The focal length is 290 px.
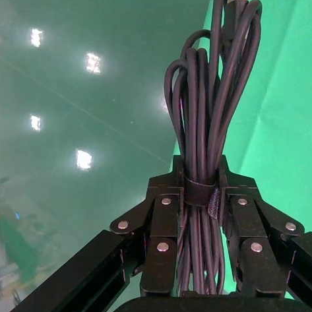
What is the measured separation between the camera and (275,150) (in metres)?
0.35

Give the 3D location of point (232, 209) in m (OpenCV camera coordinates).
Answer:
(0.031, 0.022, 0.115)

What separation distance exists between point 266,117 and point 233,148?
0.06m

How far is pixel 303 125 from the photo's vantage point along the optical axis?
319 millimetres

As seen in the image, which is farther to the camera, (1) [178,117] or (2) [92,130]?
(2) [92,130]

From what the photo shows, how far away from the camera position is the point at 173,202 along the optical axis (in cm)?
12.2

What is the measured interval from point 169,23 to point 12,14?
0.47 meters

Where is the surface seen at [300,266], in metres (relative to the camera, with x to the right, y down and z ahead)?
(0.050, 0.038, 0.094)

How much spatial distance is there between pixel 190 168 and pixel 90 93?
18.44 inches

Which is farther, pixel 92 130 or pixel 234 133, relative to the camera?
pixel 92 130

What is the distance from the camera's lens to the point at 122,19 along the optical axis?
1.533 ft

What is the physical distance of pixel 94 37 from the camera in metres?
0.53

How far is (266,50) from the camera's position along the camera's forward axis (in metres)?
0.33

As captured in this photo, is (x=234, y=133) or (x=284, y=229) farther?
(x=234, y=133)

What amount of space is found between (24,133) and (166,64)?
545mm

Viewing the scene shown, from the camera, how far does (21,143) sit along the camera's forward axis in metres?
0.85

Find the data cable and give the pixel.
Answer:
(208, 117)

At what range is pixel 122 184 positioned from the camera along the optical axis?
58.3 centimetres
